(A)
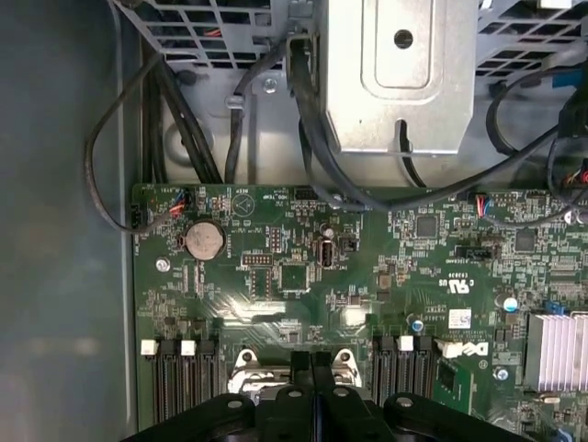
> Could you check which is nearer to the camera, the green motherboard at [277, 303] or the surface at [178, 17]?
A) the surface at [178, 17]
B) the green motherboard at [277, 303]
A
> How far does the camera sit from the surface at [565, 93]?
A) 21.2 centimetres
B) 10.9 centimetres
A
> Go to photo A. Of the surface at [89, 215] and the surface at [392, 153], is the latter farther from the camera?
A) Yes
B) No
B
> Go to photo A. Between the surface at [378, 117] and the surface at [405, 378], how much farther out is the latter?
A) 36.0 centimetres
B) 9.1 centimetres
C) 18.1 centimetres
B
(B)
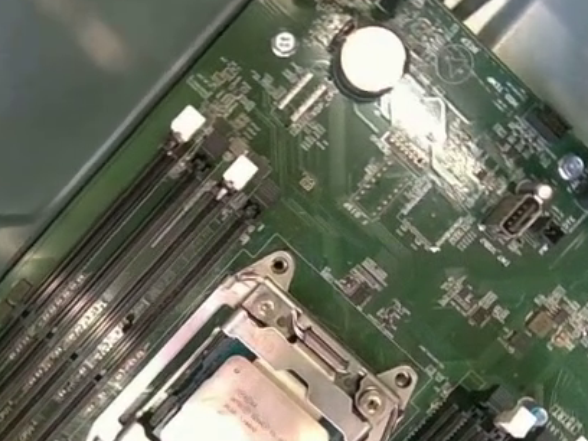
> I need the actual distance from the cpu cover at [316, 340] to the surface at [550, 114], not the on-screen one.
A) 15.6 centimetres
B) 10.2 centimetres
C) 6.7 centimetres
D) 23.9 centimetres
B
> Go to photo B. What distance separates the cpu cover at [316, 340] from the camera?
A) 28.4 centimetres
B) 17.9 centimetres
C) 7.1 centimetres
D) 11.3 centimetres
B
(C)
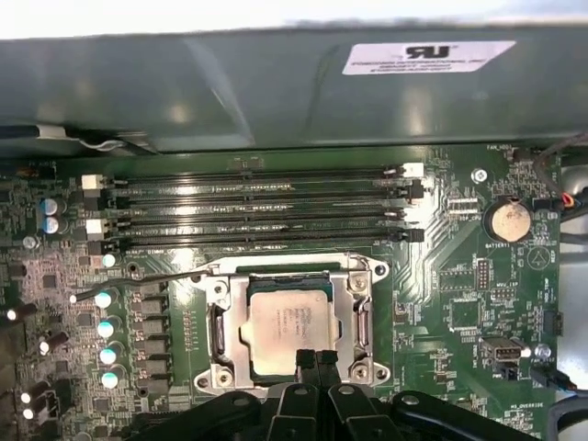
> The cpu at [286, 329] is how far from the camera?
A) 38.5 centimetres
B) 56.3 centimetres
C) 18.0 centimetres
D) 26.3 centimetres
C
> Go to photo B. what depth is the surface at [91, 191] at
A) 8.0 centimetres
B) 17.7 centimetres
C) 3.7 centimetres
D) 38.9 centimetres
B
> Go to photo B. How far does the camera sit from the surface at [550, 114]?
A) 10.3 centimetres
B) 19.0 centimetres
B
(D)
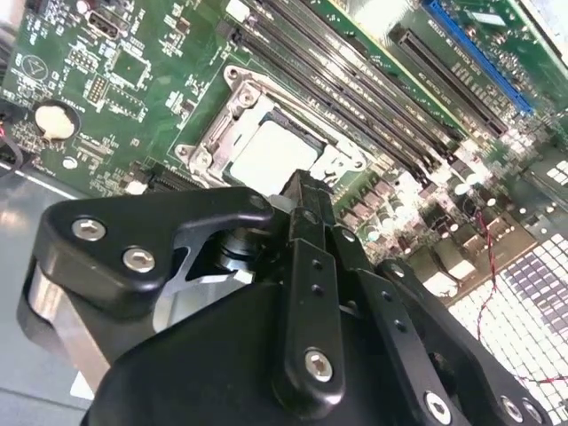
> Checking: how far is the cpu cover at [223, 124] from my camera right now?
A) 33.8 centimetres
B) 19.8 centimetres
B
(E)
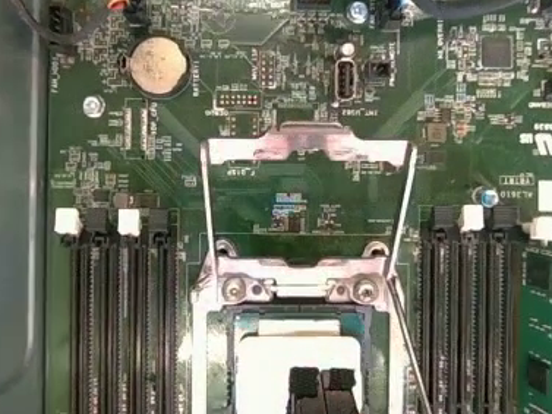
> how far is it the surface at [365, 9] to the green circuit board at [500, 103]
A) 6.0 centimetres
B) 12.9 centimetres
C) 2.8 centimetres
A
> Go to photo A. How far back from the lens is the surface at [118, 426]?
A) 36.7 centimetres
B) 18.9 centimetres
B
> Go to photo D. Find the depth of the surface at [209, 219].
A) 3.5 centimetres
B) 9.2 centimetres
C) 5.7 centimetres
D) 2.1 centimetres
B
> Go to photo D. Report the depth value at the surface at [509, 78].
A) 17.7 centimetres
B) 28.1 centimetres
A
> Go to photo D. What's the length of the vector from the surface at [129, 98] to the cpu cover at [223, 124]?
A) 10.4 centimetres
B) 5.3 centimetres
B
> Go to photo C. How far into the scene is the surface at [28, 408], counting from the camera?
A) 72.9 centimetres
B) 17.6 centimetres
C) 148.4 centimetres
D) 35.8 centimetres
B
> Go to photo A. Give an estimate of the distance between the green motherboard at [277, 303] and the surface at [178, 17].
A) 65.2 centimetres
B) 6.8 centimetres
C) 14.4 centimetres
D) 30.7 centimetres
C
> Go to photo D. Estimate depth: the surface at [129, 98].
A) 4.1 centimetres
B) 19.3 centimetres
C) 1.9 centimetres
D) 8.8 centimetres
B
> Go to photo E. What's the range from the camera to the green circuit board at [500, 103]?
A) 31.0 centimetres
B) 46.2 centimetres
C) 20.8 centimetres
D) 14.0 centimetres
C
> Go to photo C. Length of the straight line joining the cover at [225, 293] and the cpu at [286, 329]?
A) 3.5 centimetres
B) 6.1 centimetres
A
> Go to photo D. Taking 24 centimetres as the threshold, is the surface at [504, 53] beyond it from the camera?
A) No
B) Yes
A
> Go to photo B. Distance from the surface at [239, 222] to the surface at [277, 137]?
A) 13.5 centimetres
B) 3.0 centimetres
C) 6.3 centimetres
B
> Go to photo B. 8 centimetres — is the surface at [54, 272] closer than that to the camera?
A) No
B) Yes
A
